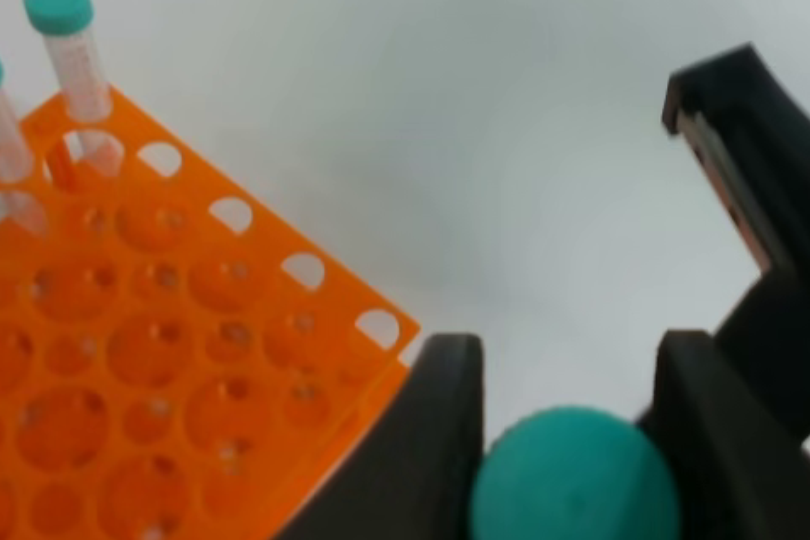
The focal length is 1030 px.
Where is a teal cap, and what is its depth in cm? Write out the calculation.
Location: (573, 498)
Edge pixels: (474, 482), (675, 482)
Size in the image = 675 - 474 = 201 px
True size ~ 2.0 cm
Distance from the camera = focal length * true size / size in the image = 1030 * 2.0 / 201 = 10.2 cm
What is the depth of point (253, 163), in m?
0.43
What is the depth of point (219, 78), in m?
0.45
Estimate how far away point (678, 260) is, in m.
0.45
